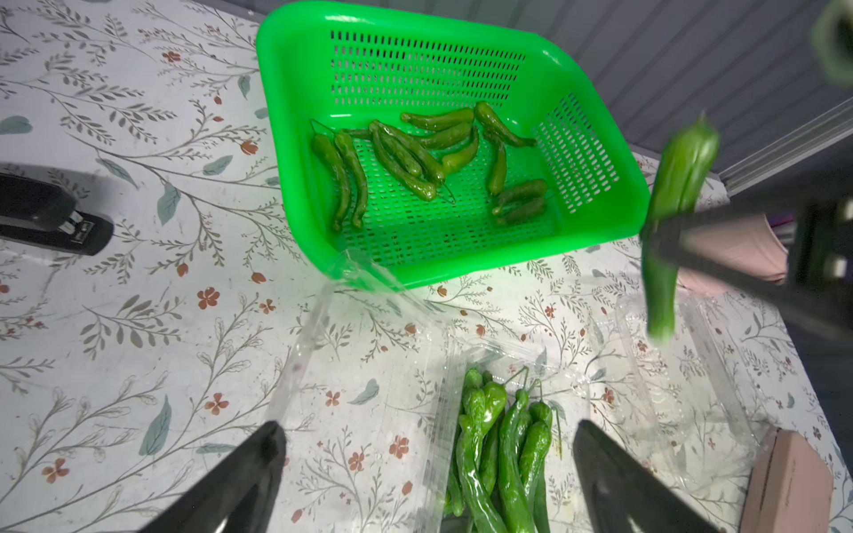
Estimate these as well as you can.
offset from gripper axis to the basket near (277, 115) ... 11 centimetres to the left / 8 centimetres up
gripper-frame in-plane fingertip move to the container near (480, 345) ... 6 centimetres to the right / 12 centimetres down
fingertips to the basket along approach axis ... 17 centimetres
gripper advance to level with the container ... 18 centimetres
